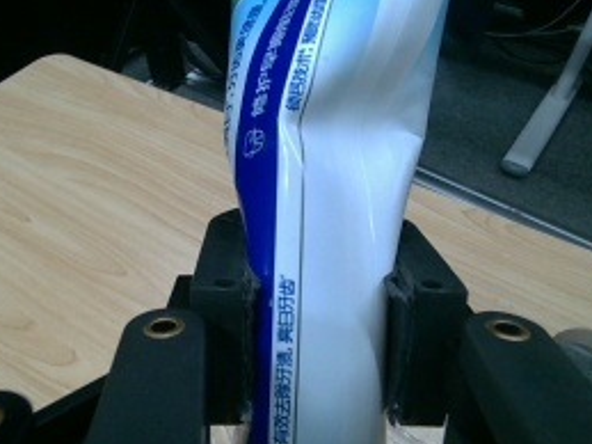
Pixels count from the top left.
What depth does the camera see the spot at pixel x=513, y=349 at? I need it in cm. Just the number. 7.0
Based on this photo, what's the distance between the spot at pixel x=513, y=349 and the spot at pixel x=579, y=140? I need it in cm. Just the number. 151.8
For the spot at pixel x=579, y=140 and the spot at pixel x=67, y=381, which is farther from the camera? spot at pixel x=579, y=140
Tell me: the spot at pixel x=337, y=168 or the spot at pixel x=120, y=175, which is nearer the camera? spot at pixel x=337, y=168
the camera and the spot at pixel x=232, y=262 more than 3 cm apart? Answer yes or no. Yes.
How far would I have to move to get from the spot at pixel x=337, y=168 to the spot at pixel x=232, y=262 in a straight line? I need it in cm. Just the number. 2.4
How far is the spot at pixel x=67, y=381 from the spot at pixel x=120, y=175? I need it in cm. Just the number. 17.2
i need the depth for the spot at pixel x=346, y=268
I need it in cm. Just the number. 8.4
